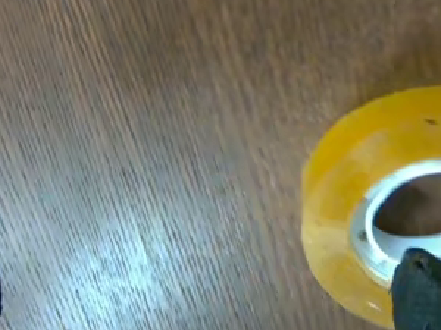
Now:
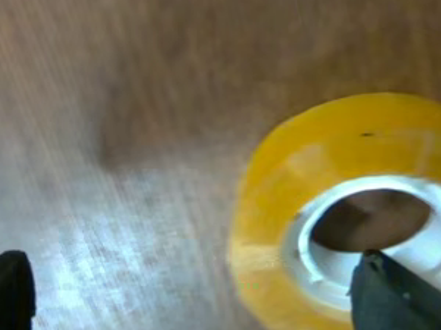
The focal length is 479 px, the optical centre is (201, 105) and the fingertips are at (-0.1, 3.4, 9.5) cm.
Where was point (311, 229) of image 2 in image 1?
[374, 213]
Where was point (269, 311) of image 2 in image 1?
[338, 287]
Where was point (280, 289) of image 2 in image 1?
[347, 267]
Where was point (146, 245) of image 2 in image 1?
[217, 230]
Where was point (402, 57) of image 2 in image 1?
out of view
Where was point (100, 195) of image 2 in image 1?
[179, 184]
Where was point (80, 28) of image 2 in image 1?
[167, 31]
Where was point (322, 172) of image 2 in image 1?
[385, 158]
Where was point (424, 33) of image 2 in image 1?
out of view
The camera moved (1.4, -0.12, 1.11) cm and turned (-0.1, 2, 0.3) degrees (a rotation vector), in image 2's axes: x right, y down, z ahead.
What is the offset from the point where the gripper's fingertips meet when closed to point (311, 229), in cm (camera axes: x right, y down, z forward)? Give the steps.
Match in image 1: (374, 213)
Lens distortion: small
With the camera's turn undone = (374, 213) rotated by (0.1, -2, -0.3) degrees = (356, 210)
Parallax in x = 356 - 311 = 45 px
Pixels from centre = 356 - 201 = 155 px
Depth = (focal length · move right - pixels from centre · move ahead) / parallax = (479 · 1.4 - 155 · 1.11) / 45 = (670.6 - 172.05) / 45 = 498.55 / 45 = 11.1 cm
Right of the camera = (x - centre x) · depth / focal length = (311 - 201) · 11.1 / 479 = 2.5 cm
Down from the camera = (y - centre y) · depth / focal length = (229 - 105) · 11.1 / 479 = 2.9 cm
Offset = (right, down, depth) - fingertips = (2.5, 2.9, 11.1) - (-0.1, 3.4, 9.5) = (2.6, -0.5, 1.6) cm
Is that point where the fingertips would close? no
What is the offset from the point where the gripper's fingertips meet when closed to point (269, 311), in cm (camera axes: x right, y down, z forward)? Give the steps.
Match in image 1: (338, 287)
Lens distortion: small
With the camera's turn undone = (338, 287) rotated by (0.1, -2, -0.3) degrees = (321, 284)
Parallax in x = 321 - 269 = 52 px
Pixels from centre = 321 - 201 = 120 px
Depth = (focal length · move right - pixels from centre · move ahead) / parallax = (479 · 1.4 - 120 · 1.11) / 52 = (670.6 - 133.2) / 52 = 537.4 / 52 = 10.3 cm
Right of the camera = (x - centre x) · depth / focal length = (269 - 201) · 10.3 / 479 = 1.5 cm
Down from the camera = (y - centre y) · depth / focal length = (311 - 105) · 10.3 / 479 = 4.4 cm
Offset = (right, down, depth) - fingertips = (1.5, 4.4, 10.3) - (-0.1, 3.4, 9.5) = (1.6, 1.0, 0.8) cm
Is that point where the fingertips would close? maybe
